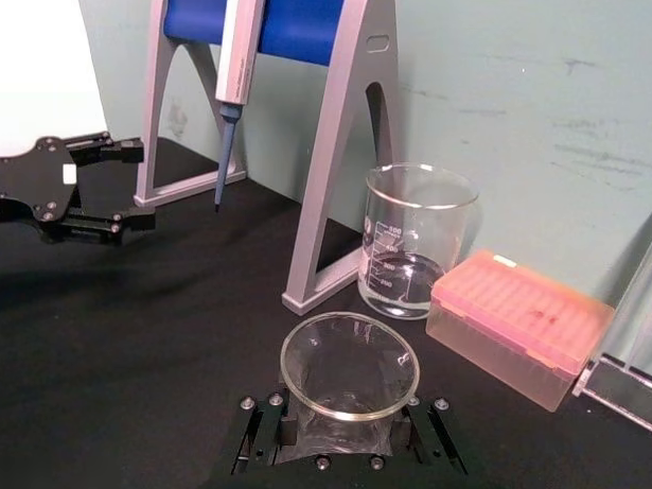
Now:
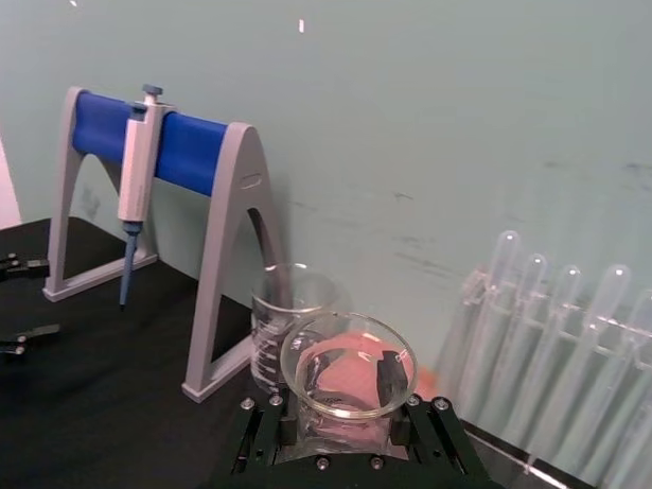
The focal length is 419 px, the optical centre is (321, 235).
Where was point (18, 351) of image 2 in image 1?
[113, 229]
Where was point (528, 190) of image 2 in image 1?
out of view
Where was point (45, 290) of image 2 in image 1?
[135, 196]
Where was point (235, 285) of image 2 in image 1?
[334, 202]
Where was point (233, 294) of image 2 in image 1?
[335, 213]
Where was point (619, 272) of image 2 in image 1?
out of view
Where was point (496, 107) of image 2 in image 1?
out of view
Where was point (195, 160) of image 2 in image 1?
[310, 23]
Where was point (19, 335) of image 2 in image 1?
[114, 213]
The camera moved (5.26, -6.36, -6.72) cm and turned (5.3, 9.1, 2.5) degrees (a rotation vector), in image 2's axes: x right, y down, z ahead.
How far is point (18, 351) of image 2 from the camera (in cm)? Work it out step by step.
Same point in image 1: (113, 229)
Lens distortion: small
Corrected for the turn = (113, 229) rotated by (-5.3, -9.1, -2.5) degrees = (22, 281)
Parallax in y = 281 − 351 = -70 px
Pixels from centre = 281 − 235 = 46 px
Depth = (focal length × move down − pixels from centre × move ahead) / parallax = (419 × (-6.36) − 46 × (-6.72)) / (-70) = (-2664.84 − (-309.12)) / (-70) = -2355.72 / (-70) = 33.7 cm
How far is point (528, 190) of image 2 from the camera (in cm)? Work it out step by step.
Same point in image 1: out of view, so can't triangulate
Depth ≈ 33.3 cm
